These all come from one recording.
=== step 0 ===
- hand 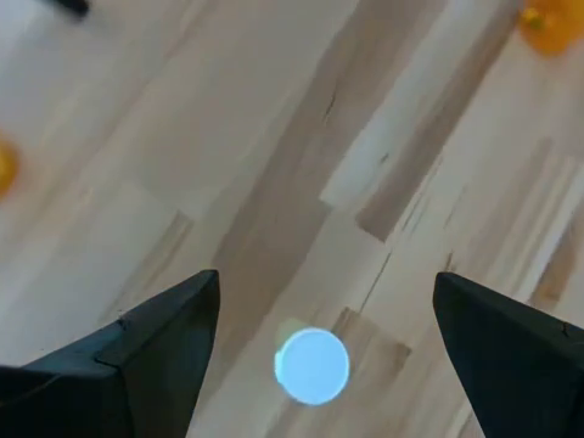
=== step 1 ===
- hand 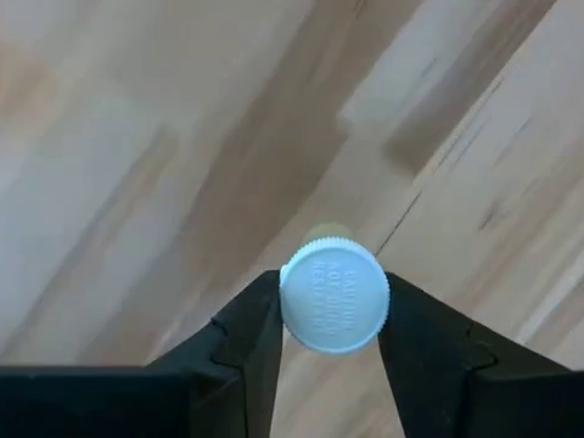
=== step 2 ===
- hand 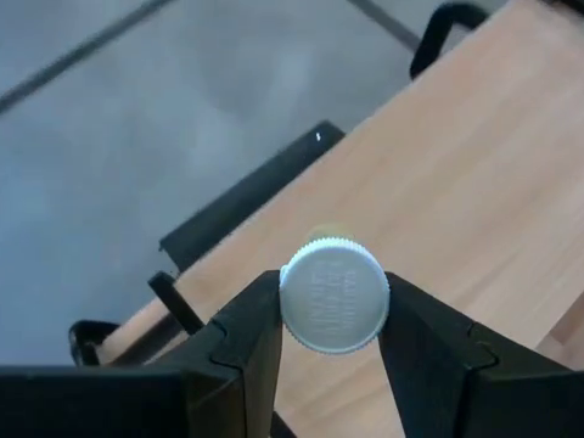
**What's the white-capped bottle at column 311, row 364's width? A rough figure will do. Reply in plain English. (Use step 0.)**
4 centimeters

